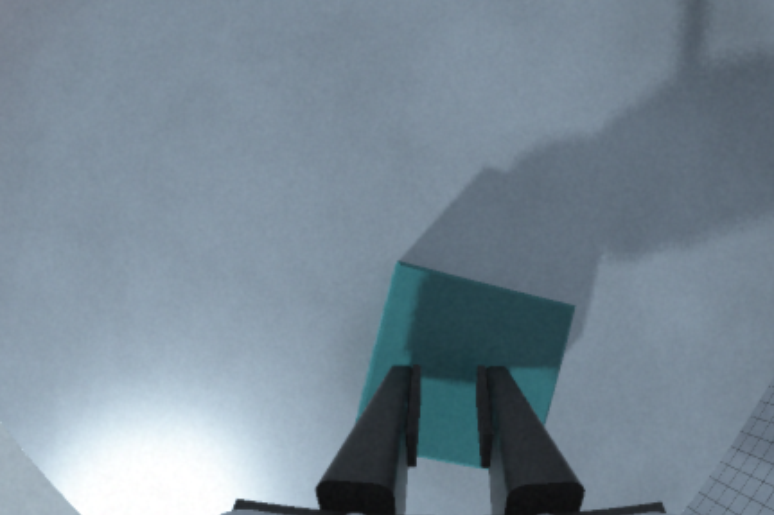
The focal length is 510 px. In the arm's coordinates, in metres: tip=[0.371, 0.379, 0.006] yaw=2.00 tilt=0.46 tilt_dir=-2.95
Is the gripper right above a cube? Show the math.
Cube: pixel (460, 341)
Spot straight below the gripper: (444, 374)
Offset right in the picture ≈ 0.005 m
Offset up in the picture ≈ 0.011 m
Picture right, in the arm's axes = (cos(yaw), sin(yaw)) = (cos(2.00), sin(2.00)) = (-0.416, 0.909)
Picture up, in the arm's axes = (-sin(yaw), cos(yaw)) = (-0.909, -0.416)
Move = offset right * picture right + offset up * picture up = 0.005 * (-0.416, 0.909) + 0.011 * (-0.909, -0.416) = (-0.012, 0.000) m
New position = tip + move = (0.371, 0.379) + (-0.012, 0.000) = (0.359, 0.379) m
Length of the move = sqrt((-0.012)^2 + 0.000^2) = 0.012 m
Lined up (within 0.02 m)? 0.012 < 0.02, so yes
